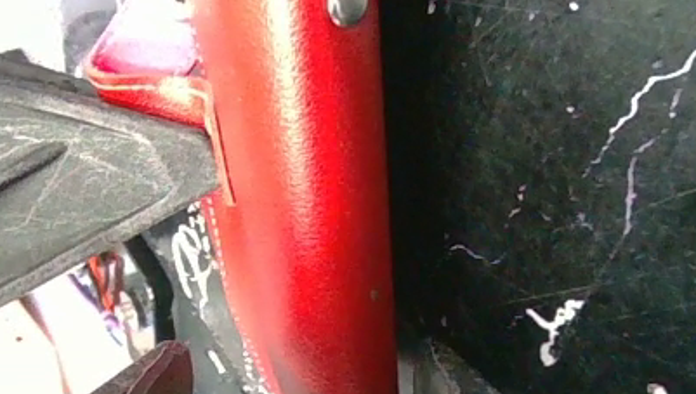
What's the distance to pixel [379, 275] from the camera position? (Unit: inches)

5.0 in

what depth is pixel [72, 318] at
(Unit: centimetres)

55.3 cm

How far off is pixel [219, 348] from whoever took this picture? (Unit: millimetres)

278 mm

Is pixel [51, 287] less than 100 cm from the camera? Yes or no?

yes

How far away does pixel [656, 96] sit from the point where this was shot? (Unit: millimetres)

93 mm

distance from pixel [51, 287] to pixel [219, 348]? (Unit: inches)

14.9 in

